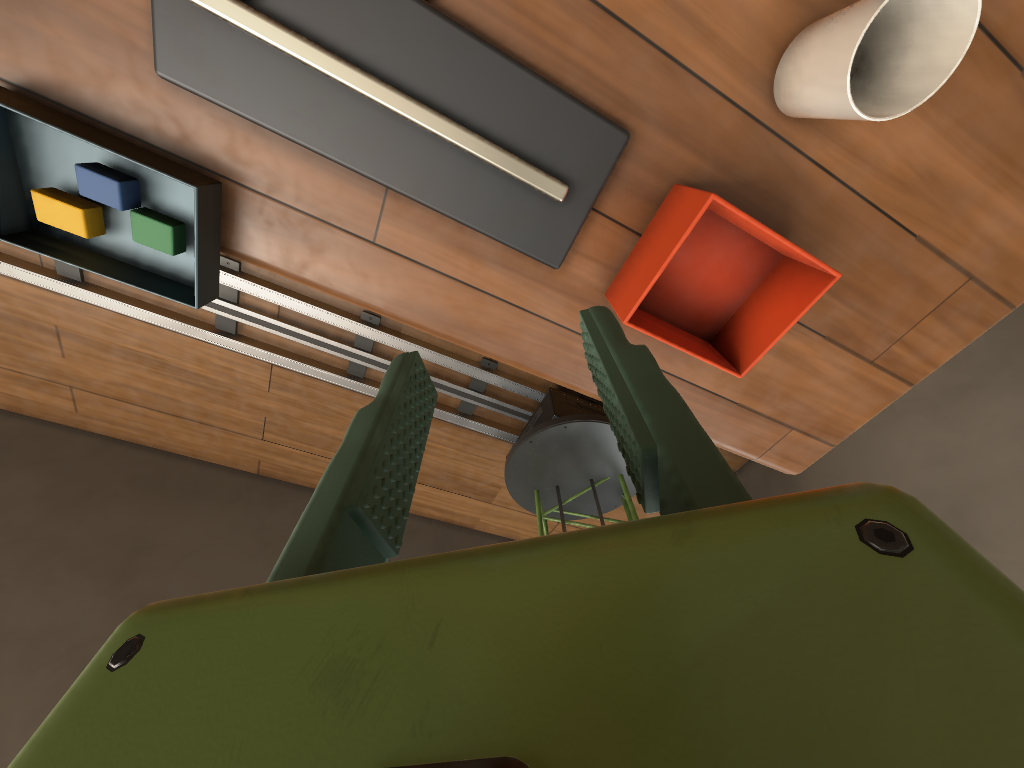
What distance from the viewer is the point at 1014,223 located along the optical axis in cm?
36.7

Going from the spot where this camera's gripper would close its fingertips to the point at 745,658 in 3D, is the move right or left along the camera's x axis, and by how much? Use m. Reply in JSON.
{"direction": "right", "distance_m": 0.025}

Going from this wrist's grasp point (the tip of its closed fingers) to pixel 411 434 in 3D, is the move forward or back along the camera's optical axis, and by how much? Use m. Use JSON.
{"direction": "back", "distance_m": 0.031}

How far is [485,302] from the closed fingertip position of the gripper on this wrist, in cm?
26.6

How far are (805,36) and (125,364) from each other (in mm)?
1840

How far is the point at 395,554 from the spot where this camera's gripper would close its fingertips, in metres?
0.08

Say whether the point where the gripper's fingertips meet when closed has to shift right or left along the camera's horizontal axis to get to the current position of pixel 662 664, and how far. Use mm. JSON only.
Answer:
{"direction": "right", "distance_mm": 17}

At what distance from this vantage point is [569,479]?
4.095 feet

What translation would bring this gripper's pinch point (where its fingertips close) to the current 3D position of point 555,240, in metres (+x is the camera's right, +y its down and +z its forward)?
(0.046, -0.125, 0.209)

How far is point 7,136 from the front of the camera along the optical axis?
0.30 metres

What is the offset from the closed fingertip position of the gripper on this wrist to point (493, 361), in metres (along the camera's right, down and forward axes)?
(-0.061, -0.063, 1.122)

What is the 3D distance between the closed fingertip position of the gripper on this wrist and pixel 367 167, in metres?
0.27

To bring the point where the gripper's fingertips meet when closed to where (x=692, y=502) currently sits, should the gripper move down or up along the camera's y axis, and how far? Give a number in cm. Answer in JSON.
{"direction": "down", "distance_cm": 3.5}

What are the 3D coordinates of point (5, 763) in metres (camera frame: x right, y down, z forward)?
(-1.144, 0.857, 0.818)

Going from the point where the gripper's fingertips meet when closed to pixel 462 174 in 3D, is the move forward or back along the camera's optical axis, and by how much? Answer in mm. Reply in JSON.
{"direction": "forward", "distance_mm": 175}

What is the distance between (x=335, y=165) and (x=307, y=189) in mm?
36

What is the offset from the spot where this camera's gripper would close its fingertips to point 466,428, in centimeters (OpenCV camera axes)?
(-17.9, 19.3, 130.3)

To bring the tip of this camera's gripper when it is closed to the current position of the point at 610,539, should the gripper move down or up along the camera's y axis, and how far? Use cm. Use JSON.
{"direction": "down", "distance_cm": 3.5}

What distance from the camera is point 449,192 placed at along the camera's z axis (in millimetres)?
328

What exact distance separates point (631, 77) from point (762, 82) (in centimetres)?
10.9
